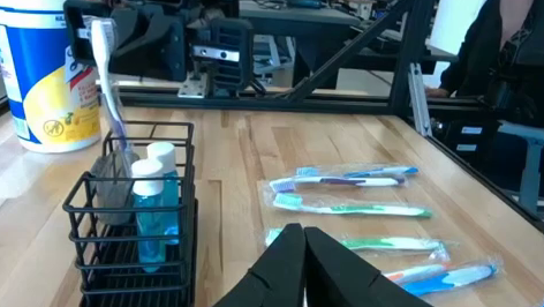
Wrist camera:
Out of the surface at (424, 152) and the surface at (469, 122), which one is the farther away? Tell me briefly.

Farther: the surface at (469, 122)

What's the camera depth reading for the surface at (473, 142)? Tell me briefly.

About 29.7 inches from the camera.

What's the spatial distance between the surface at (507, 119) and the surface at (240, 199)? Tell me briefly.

Close to 24.8 inches.

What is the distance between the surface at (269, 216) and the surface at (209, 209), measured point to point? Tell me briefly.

2.5 inches

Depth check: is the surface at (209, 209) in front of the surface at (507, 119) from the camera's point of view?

Yes.

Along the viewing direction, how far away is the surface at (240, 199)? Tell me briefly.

Depth: 16.4 inches.

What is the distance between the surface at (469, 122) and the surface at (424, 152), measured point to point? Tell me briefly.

9.0 inches

